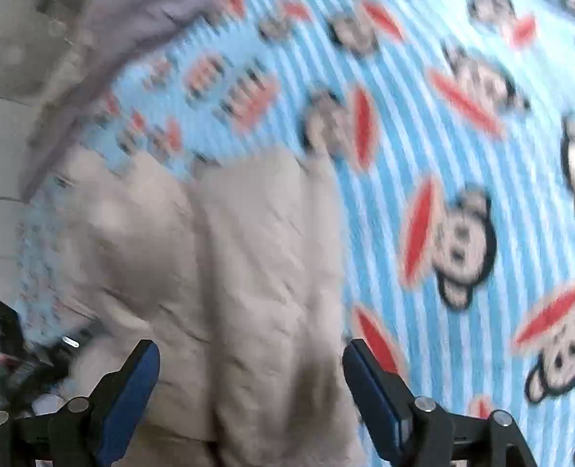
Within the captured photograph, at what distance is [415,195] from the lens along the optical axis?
190 mm

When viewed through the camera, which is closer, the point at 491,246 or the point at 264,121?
the point at 491,246

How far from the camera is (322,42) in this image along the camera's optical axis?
0.792 feet

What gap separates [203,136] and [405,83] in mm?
215

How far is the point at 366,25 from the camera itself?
0.219 meters

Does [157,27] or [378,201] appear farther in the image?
[157,27]

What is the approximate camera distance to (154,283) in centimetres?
16.6

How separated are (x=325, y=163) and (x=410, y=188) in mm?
64

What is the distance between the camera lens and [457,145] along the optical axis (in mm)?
177

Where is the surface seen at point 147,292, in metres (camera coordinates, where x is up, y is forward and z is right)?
(-0.035, 0.166, -0.085)

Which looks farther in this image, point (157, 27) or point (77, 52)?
point (77, 52)

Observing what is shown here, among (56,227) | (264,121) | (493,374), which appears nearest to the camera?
(493,374)

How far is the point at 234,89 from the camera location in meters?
0.295

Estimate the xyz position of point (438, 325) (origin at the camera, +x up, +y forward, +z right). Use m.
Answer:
(-0.056, 0.170, 0.100)

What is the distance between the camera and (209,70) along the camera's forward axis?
327 mm

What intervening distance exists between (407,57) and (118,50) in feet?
1.846

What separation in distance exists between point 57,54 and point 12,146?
2.220ft

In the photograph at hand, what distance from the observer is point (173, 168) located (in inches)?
12.97

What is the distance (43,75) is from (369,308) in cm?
233.0

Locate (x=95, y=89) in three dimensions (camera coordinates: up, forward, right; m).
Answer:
(0.345, 0.521, -0.417)

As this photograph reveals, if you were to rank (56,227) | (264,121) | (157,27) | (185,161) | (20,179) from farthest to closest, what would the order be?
1. (20,179)
2. (56,227)
3. (157,27)
4. (185,161)
5. (264,121)

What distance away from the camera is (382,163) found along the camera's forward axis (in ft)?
0.668

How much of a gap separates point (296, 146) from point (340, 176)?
4.9 centimetres
